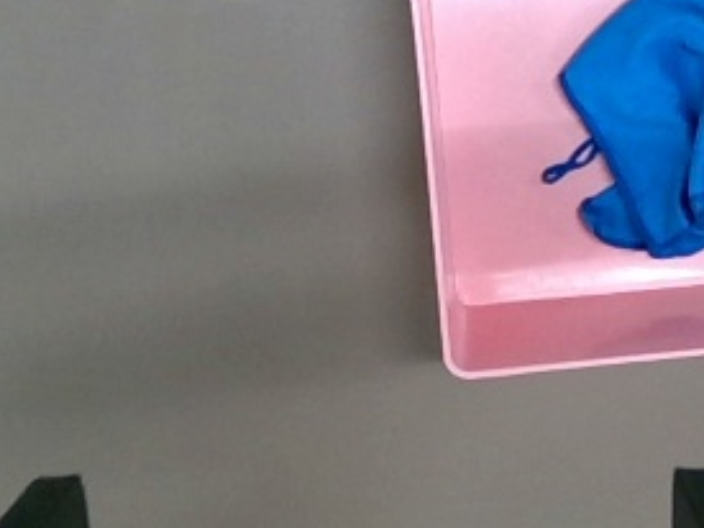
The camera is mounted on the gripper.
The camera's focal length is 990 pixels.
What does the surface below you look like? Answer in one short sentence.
It is a plain, smooth grey surface.

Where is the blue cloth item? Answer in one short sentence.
The blue cloth item is inside the pink bin.

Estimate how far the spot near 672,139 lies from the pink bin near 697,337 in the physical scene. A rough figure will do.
121 millimetres

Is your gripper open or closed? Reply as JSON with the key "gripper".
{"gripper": "open"}

